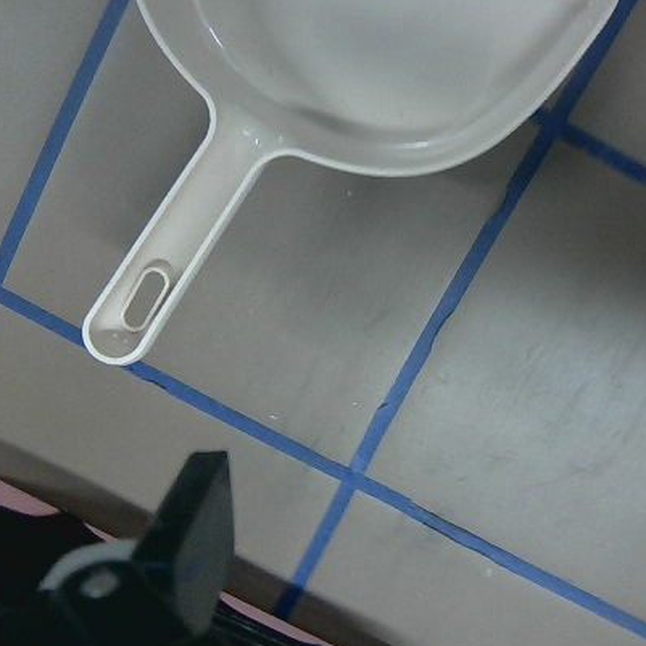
Q1. How far past the fingertips, in the pointing direction, is the dustpan handle located at (129, 313)? Tell me briefly.
A1. Roughly 18.7 centimetres ahead of the tips.

Q2. Does aligning the hand with the dustpan handle located at (129, 313) involve moving right? Return a boolean.
A2. False

